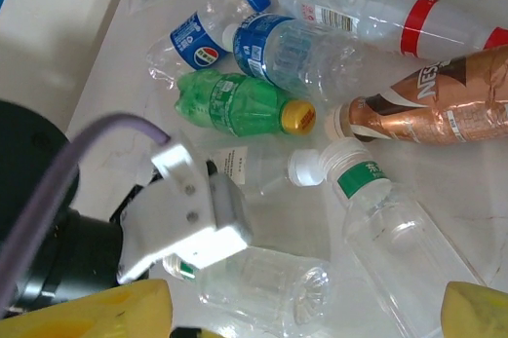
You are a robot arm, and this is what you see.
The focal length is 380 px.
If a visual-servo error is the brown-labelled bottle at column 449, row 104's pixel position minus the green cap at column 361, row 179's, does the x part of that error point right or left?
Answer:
right
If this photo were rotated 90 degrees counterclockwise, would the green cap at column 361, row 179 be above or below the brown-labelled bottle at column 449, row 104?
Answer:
below
